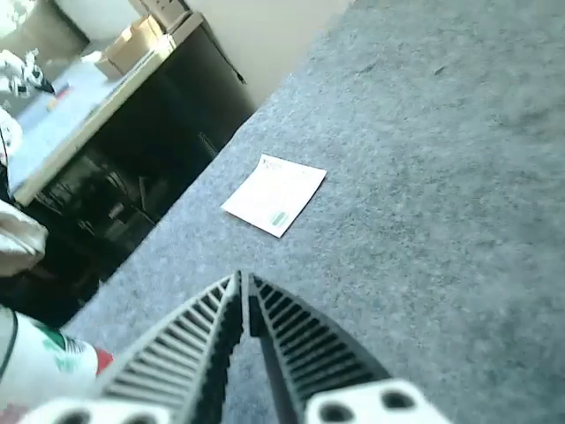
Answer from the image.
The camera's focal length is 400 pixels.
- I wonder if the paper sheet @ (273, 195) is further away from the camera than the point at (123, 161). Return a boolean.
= false
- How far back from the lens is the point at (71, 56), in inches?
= 68.9
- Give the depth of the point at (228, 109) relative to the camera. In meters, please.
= 1.340
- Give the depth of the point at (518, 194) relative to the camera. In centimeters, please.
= 21.2
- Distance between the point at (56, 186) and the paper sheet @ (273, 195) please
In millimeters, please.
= 1043
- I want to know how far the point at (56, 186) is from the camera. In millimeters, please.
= 1150
